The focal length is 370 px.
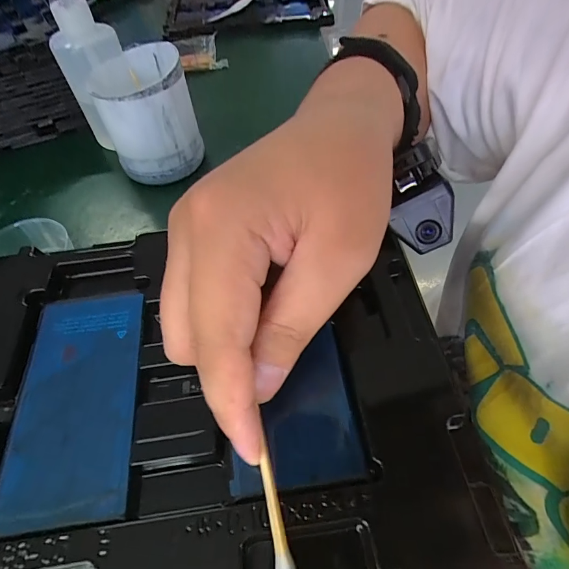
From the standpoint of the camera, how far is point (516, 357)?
0.183m

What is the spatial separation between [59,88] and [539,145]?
438mm

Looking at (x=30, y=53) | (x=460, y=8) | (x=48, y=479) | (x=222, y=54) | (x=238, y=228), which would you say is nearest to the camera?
(x=238, y=228)

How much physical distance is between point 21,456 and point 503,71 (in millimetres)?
272

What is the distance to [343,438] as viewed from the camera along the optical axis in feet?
0.463

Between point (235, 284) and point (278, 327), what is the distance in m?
0.024

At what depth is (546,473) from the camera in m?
0.192

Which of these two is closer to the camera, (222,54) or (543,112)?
(543,112)

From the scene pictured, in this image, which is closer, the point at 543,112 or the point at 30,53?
the point at 543,112

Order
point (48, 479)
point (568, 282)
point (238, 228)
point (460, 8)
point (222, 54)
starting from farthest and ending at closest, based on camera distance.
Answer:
point (222, 54), point (460, 8), point (568, 282), point (48, 479), point (238, 228)

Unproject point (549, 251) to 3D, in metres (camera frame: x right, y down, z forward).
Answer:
(0.117, -0.015, 0.164)

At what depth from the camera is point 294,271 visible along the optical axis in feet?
0.388

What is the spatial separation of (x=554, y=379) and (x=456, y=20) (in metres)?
0.191

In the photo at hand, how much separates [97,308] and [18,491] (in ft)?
0.253

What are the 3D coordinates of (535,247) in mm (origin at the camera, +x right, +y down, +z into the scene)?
(115, -17, 169)

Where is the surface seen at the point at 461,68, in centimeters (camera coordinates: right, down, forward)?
(9.7, -11.9, 20.3)

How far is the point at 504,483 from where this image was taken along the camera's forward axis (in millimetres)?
208

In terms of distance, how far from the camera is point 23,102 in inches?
15.47

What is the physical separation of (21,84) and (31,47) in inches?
1.50

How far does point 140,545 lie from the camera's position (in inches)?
4.75

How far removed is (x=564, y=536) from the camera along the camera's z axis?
7.57 inches

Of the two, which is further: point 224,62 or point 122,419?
point 224,62

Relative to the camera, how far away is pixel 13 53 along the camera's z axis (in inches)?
14.28
